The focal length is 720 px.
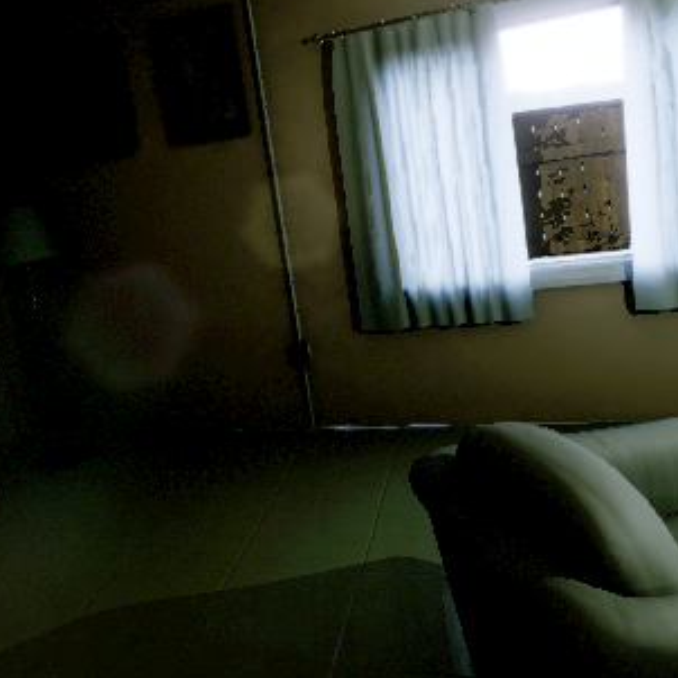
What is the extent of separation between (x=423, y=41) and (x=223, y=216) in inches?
54.8

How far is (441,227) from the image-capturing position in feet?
12.2

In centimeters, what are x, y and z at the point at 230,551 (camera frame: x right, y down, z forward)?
(-46, 86, 302)

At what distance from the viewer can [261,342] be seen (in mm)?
4135

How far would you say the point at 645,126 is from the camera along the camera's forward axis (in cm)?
343

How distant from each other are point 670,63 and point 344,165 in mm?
1501

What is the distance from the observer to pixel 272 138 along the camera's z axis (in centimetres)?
379

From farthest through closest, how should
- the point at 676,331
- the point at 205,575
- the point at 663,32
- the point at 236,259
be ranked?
the point at 236,259 > the point at 676,331 > the point at 663,32 > the point at 205,575

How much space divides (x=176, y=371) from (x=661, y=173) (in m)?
2.74

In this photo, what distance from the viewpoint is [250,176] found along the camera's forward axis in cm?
387

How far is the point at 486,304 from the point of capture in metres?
3.79

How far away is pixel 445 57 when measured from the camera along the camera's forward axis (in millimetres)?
3478

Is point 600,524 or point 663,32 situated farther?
point 663,32

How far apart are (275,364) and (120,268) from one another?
1.10 m

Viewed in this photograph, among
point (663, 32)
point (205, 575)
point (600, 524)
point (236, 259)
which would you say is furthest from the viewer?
point (236, 259)

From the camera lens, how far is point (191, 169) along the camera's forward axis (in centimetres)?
392

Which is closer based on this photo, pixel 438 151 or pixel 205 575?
pixel 205 575

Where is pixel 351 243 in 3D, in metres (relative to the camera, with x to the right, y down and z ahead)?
(0.05, -0.52, 3.82)

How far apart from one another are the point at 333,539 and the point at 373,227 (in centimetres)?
158

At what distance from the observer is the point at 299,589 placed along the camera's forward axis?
107 inches

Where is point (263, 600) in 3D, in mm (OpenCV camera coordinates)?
(-289, 926, 2677)

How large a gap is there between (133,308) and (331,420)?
1.35 m

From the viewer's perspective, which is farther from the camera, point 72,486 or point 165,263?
point 165,263
